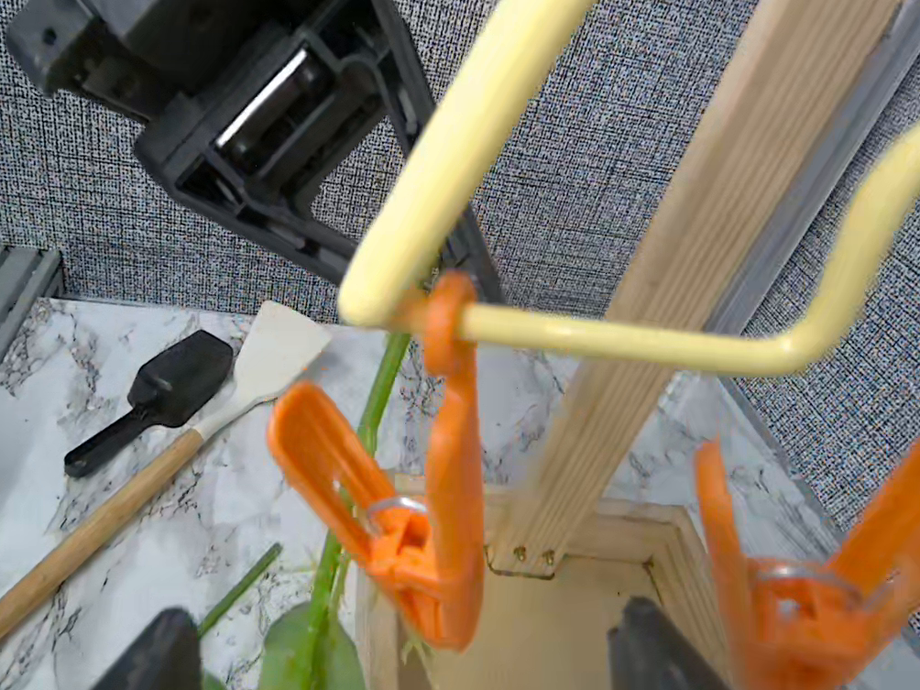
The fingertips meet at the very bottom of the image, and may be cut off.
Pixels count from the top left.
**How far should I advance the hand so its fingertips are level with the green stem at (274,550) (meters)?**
0.240

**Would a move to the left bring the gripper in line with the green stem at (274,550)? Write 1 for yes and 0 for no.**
1

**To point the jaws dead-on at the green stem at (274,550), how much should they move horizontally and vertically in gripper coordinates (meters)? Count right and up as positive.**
[-0.090, -0.244]

